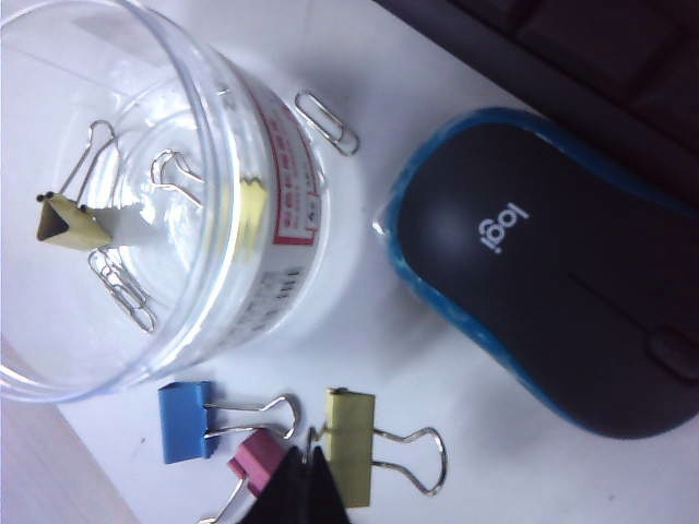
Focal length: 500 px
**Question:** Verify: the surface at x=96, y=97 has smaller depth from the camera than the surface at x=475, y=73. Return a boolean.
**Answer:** False

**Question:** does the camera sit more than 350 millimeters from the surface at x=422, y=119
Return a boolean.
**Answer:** False

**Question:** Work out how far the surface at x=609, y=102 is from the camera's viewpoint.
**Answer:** That's 121 millimeters.

